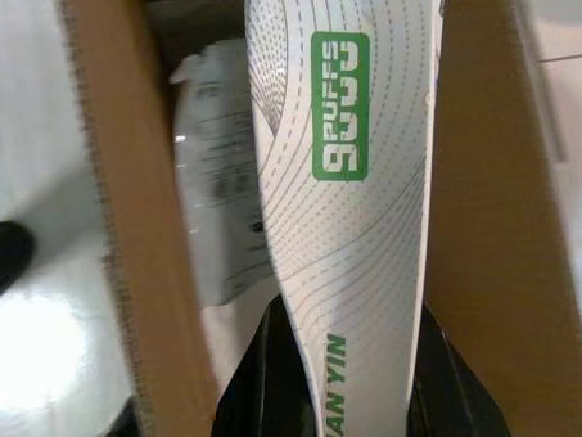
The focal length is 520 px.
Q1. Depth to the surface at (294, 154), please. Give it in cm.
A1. Approx. 7.0 centimeters

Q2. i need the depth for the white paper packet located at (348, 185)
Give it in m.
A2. Approx. 0.069 meters

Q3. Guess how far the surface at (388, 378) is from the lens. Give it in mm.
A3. Approx. 68 millimeters

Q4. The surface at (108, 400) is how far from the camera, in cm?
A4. Approx. 63.2 centimeters

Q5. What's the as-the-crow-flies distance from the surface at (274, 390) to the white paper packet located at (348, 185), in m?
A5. Approx. 0.029 meters

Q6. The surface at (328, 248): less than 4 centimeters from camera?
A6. No

